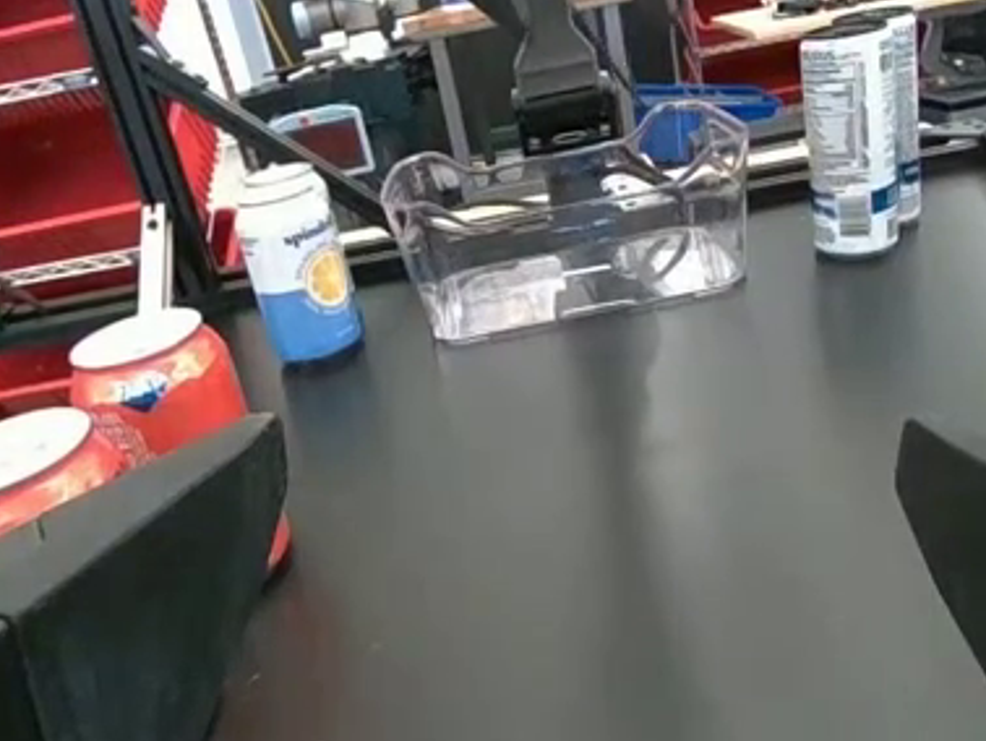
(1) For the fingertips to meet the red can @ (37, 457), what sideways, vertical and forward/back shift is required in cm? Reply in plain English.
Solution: Move the gripper 16.2cm left, 8.6cm down and 13.5cm forward.
